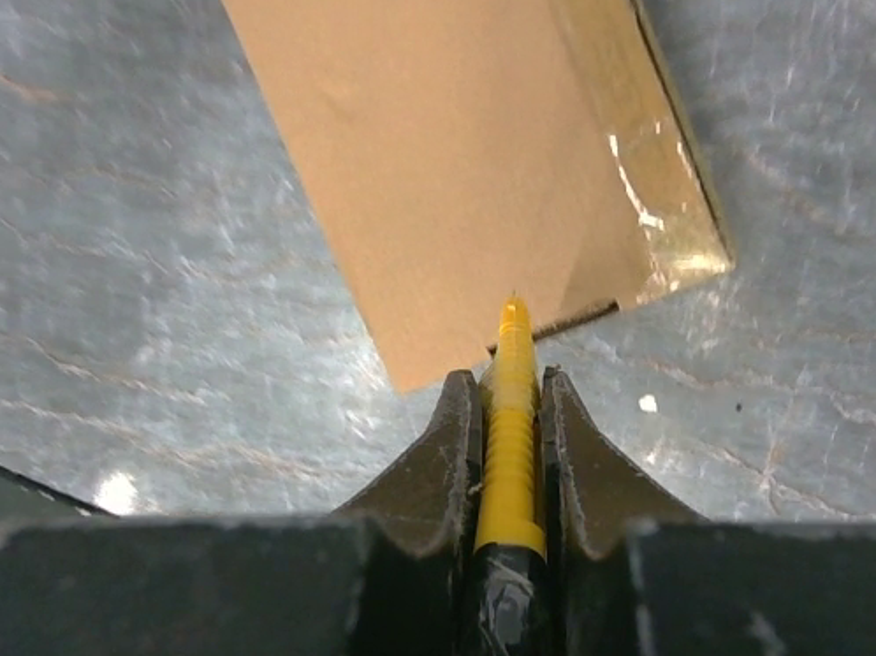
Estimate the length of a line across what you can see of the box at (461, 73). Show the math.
True span ≈ 13.2 cm
Edge pixels: (285, 144), (634, 4)
Apparent span = √((634 - 285)² + (144 - 4)²) = 376 px
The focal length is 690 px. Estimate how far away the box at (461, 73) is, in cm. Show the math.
Depth = focal length · true span / apparent span = 690 · 13.2 / 376 = 24.2 cm
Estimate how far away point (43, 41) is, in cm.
29.3
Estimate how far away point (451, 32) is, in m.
0.23
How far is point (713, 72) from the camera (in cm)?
25.3
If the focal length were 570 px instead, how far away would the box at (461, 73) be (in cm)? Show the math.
Depth = focal length · true span / apparent span = 570 · 13.2 / 376 = 20.0 cm
